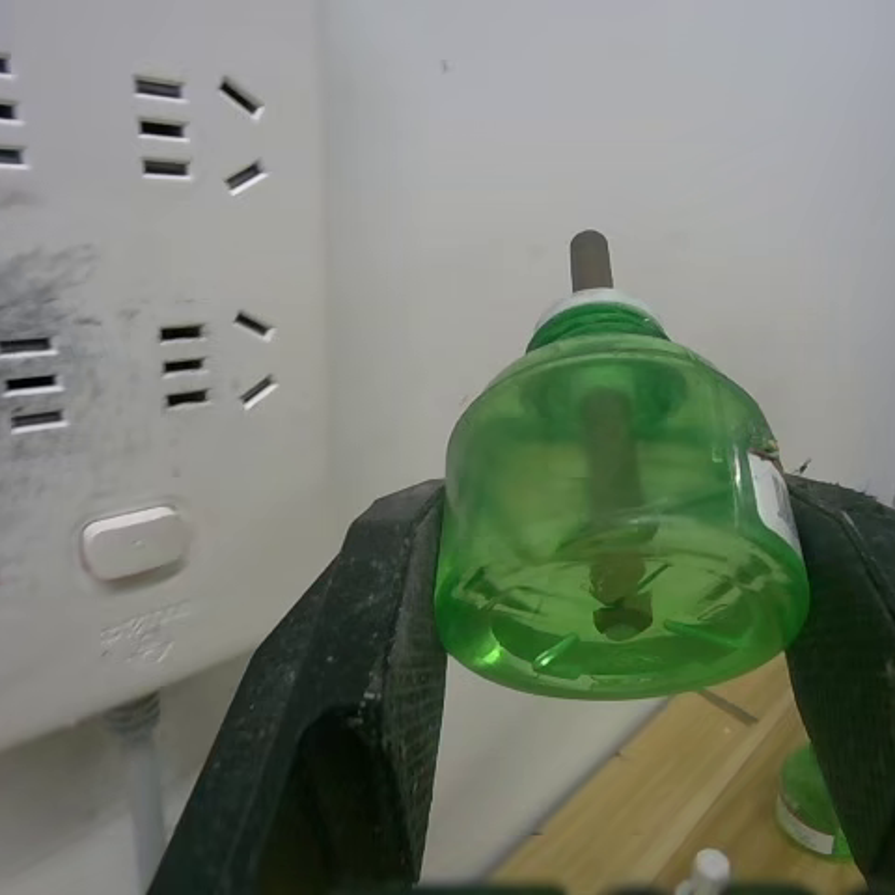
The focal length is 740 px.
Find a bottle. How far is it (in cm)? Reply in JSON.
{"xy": [619, 550], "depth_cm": 7.2}
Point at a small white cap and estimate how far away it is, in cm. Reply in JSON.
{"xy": [592, 297], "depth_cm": 10.3}
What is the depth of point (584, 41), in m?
0.259
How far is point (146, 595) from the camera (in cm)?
15.2
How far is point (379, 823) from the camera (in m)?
0.065
